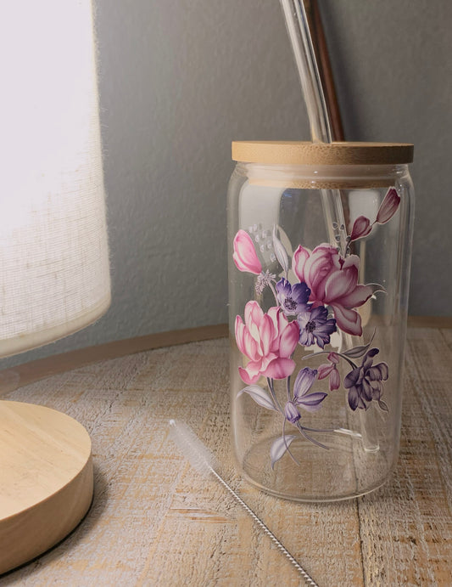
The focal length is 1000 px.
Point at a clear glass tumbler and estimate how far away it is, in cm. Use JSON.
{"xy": [317, 313], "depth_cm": 38.4}
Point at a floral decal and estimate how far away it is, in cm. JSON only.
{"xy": [309, 328], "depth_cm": 38.6}
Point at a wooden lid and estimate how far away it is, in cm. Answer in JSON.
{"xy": [320, 153], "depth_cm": 37.2}
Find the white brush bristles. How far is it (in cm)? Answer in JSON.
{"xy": [192, 448], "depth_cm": 43.6}
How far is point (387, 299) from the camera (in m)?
0.406
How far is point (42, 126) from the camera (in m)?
0.361
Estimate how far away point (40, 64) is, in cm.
35.8
